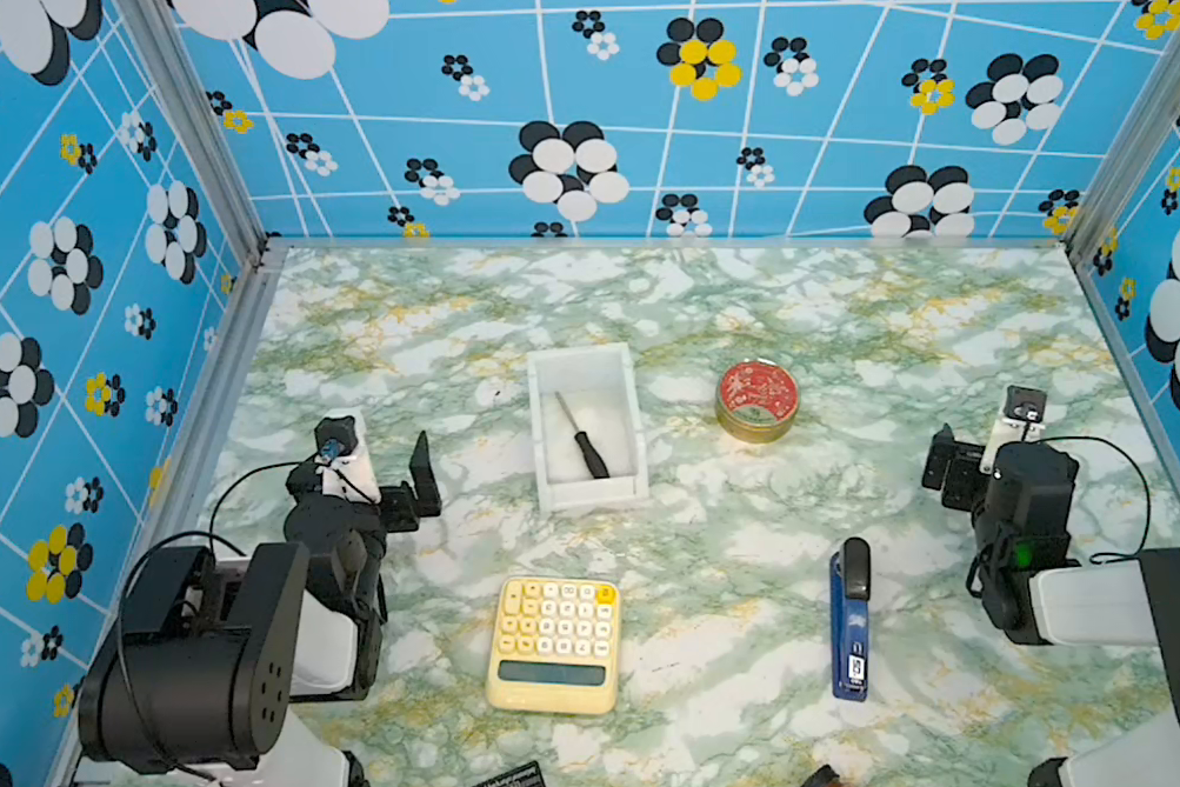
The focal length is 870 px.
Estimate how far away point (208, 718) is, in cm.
45.6
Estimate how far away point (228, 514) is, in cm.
96.8
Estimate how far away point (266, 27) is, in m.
1.01
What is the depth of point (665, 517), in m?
0.96
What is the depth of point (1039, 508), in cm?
72.0
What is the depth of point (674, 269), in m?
1.20
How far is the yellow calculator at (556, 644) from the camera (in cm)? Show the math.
Edge pixels: (551, 713), (560, 575)
Physical size ≈ 13.0 cm
Size in the image = √((560 − 551)² + (713 − 575)²) = 138 px
Depth = focal length × physical size ÷ size in the image = 870 × 13.0 ÷ 138 = 82.0 cm
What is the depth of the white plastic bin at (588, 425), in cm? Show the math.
Edge pixels: (537, 430), (638, 420)
Physical size ≈ 12.4 cm
Size in the image = √((638 − 537)² + (430 − 420)²) = 101 px
Depth = focal length × physical size ÷ size in the image = 870 × 12.4 ÷ 101 = 106.8 cm
